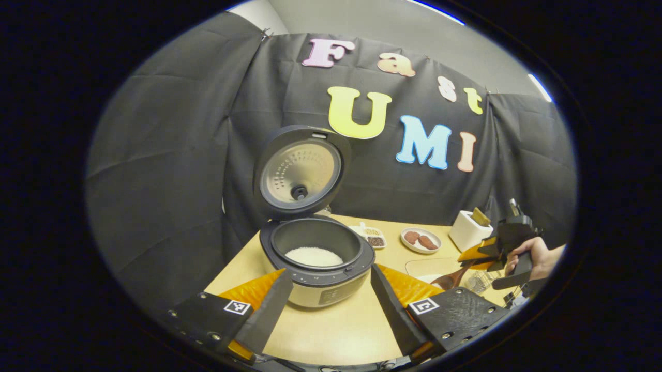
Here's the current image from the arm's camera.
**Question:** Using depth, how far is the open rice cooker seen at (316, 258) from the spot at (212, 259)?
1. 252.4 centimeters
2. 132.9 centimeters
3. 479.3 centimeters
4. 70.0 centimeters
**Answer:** 4. 70.0 centimeters

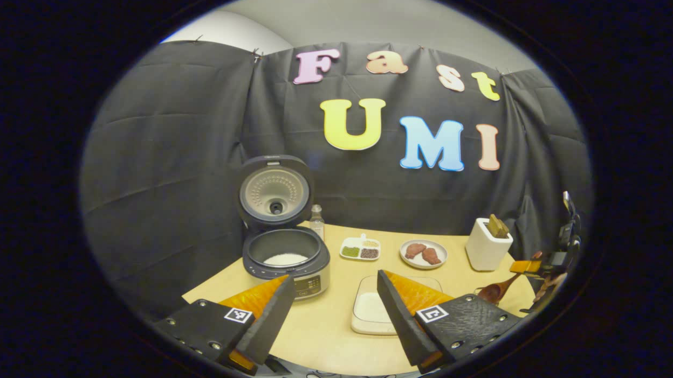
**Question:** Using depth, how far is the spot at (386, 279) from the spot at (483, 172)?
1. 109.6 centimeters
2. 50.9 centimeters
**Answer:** 1. 109.6 centimeters

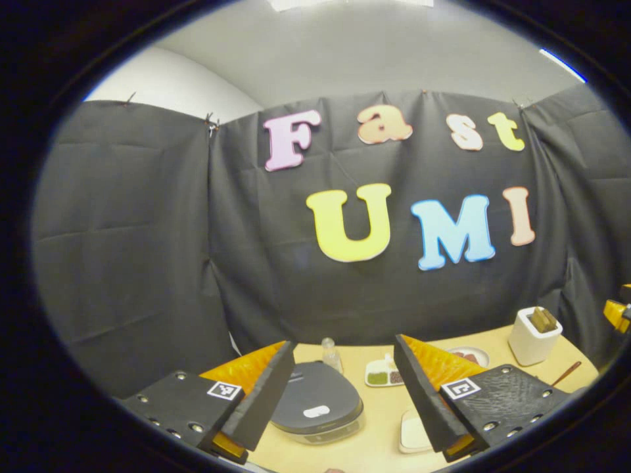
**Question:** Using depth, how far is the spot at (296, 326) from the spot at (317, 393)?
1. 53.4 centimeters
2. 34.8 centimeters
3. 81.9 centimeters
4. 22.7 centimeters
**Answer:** 1. 53.4 centimeters

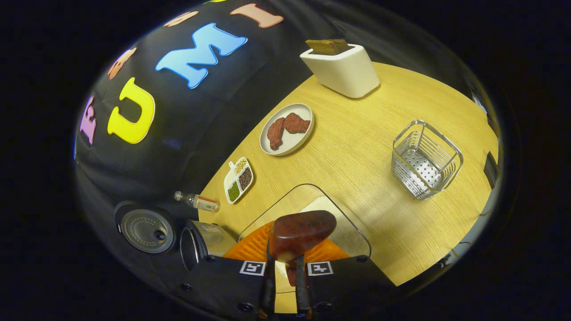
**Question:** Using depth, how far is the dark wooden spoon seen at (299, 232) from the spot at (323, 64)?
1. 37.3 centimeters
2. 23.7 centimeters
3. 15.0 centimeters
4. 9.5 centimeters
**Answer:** 1. 37.3 centimeters

